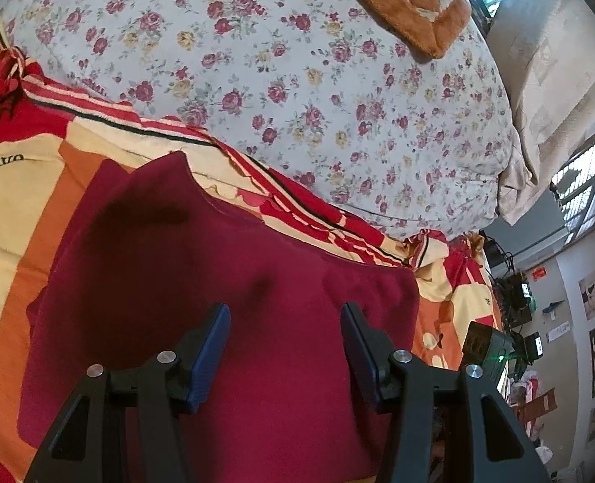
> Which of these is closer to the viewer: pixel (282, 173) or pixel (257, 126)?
Pixel (257, 126).
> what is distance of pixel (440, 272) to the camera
Around 52.9 cm.
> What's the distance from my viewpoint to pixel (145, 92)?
Around 21.7 cm.
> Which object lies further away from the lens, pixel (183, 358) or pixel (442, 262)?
Pixel (442, 262).
